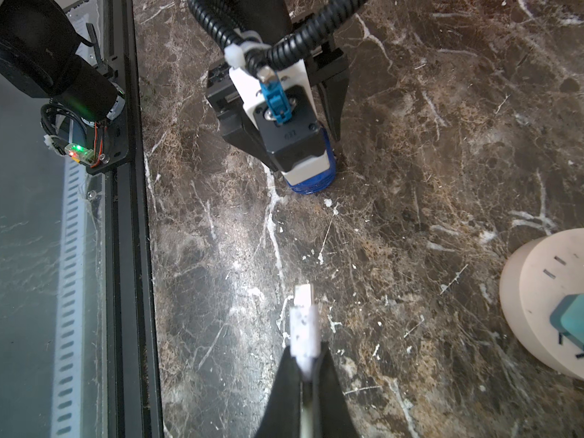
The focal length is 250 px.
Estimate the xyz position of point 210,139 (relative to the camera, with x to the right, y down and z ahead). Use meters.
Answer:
(-0.106, -0.097, 0.328)

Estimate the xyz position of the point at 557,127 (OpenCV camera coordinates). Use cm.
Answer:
(25.4, -8.1, 21.8)

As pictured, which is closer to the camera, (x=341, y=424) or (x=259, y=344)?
(x=341, y=424)

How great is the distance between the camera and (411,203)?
0.24m

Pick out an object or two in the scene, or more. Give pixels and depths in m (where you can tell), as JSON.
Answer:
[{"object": "round power strip", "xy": [548, 265], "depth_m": 0.170}, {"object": "white cable plug", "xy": [303, 322]}]

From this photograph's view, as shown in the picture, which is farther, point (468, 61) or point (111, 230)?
point (111, 230)

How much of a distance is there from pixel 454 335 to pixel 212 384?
0.23 meters

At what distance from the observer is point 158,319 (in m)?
0.28

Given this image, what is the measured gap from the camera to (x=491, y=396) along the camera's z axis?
18.1 centimetres

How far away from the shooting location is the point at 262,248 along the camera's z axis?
26.6 cm

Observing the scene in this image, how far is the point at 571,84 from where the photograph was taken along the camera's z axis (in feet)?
0.74

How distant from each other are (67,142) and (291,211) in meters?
0.35

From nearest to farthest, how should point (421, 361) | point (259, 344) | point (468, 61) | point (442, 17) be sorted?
1. point (421, 361)
2. point (259, 344)
3. point (468, 61)
4. point (442, 17)

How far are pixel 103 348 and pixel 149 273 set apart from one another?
85 millimetres

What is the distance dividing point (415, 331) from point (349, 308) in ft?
0.19

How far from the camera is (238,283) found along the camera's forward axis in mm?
263

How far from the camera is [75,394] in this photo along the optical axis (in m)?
0.28

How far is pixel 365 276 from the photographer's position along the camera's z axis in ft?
0.75
